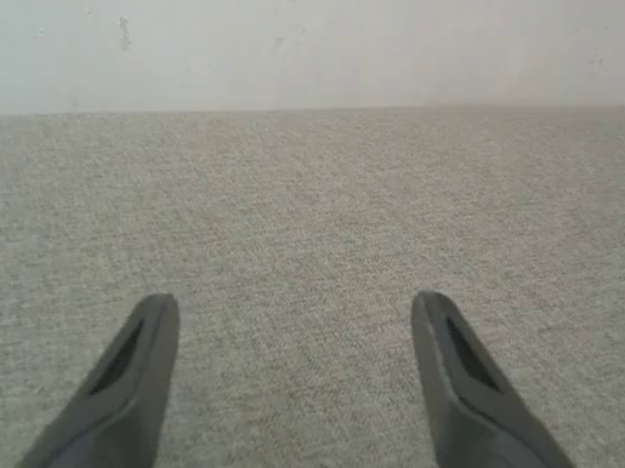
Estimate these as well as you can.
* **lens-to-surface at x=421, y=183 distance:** 24.2 cm
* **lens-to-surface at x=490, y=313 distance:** 17.4 cm
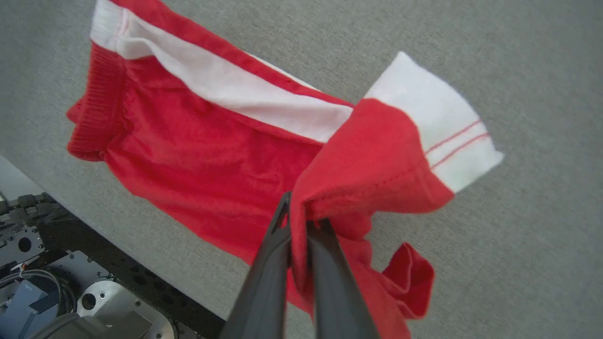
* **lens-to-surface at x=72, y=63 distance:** 17.6 cm
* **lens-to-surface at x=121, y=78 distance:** 14.1 cm
